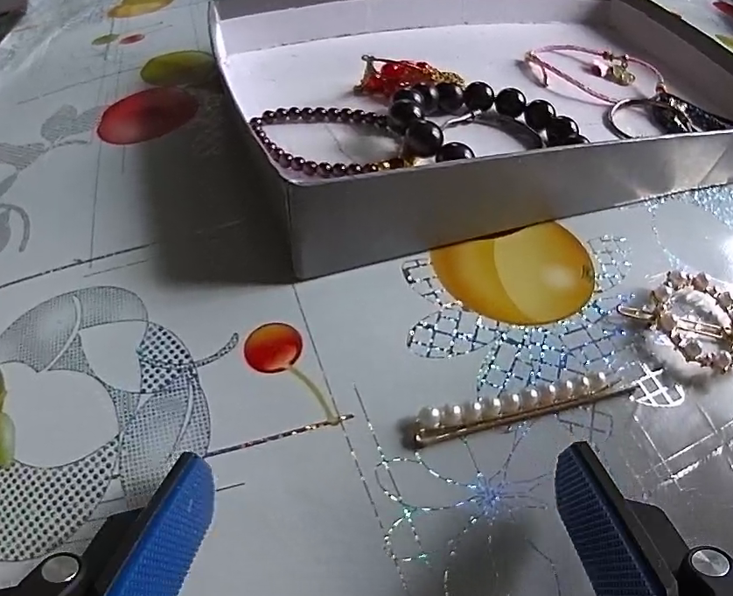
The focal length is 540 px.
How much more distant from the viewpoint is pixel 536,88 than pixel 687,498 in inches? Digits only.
5.5
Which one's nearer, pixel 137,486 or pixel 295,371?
pixel 137,486
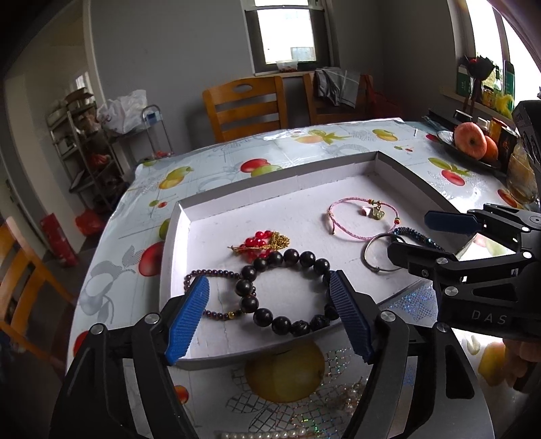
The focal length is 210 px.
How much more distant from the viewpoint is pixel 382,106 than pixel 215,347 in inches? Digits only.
30.7
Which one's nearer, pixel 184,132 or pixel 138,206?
pixel 138,206
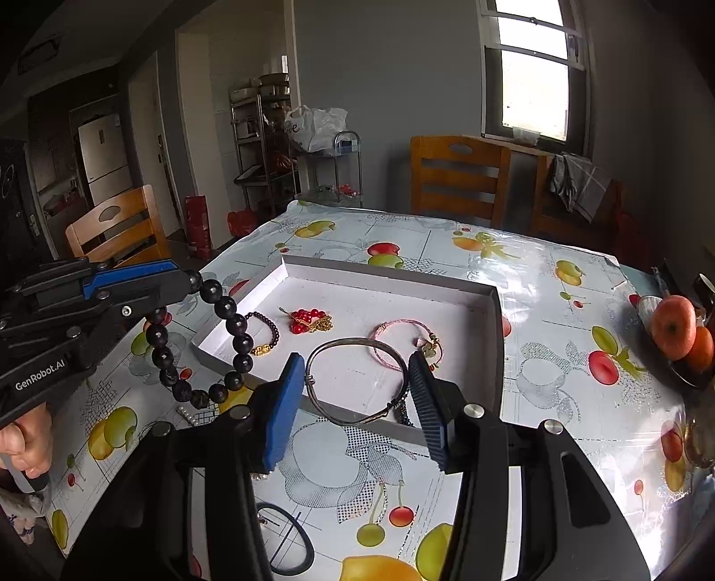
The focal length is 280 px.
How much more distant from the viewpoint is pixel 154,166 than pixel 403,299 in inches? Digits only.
77.5
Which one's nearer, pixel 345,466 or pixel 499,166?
pixel 345,466
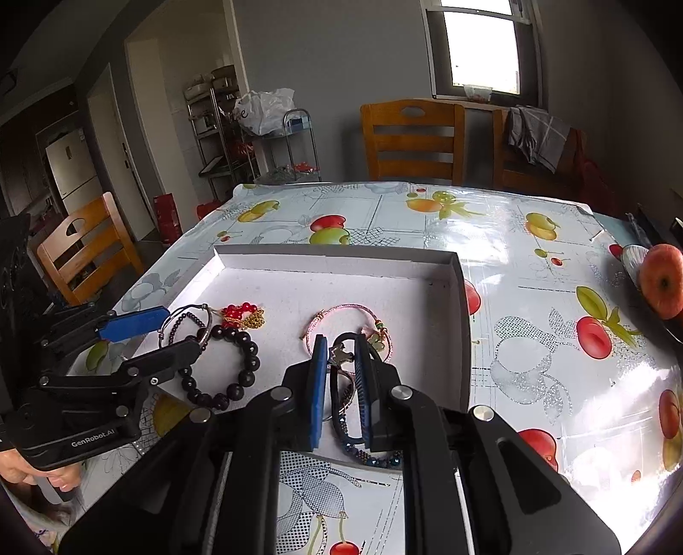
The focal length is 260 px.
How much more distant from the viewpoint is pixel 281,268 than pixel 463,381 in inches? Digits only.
6.3
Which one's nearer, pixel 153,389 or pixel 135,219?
pixel 153,389
